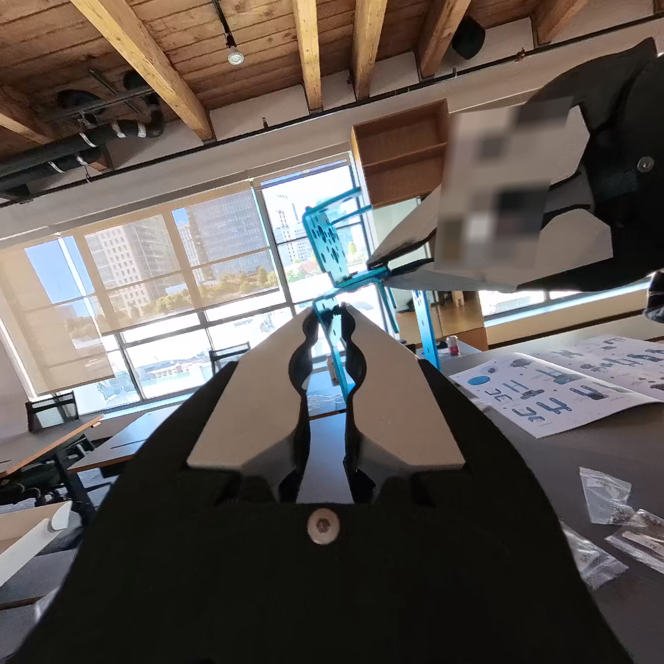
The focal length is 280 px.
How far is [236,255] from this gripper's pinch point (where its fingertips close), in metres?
3.82

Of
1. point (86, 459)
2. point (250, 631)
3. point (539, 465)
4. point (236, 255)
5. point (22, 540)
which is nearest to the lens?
point (250, 631)

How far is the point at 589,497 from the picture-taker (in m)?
0.31

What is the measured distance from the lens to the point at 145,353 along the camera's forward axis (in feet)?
12.84

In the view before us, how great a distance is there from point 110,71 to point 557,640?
12.062 ft

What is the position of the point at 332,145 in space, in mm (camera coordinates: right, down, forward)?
(10, -2084, 3111)

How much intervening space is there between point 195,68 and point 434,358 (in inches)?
139.88

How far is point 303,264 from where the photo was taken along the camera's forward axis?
12.062ft

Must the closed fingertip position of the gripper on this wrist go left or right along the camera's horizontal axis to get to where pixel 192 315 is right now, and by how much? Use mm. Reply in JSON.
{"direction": "left", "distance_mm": 1904}

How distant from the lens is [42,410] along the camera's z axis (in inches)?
97.13

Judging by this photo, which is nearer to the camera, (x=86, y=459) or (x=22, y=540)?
(x=22, y=540)

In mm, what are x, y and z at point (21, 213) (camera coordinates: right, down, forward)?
(-3622, -1385, 3247)

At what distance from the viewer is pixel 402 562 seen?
1.80 inches

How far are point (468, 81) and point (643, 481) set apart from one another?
4052 millimetres

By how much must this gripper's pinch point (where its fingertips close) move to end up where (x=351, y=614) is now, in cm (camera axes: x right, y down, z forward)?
(0.3, 5.6, -11.2)

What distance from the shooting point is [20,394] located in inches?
145.95

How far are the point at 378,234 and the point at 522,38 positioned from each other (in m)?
2.50

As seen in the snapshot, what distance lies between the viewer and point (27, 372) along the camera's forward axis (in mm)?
3766

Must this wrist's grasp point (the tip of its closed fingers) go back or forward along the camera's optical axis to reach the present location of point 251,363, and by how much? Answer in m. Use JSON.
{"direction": "back", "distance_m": 0.058}

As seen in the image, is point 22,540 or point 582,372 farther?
point 22,540

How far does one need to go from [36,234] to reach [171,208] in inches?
61.41

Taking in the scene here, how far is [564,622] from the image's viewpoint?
0.04 metres

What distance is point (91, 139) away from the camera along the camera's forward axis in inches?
93.71

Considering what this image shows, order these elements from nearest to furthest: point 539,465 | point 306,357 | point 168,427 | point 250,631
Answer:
point 250,631 < point 168,427 < point 306,357 < point 539,465

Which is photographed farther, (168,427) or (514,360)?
(514,360)

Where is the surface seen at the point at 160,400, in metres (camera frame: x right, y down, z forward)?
(-2.463, 0.980, 3.996)

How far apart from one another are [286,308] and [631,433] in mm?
3586
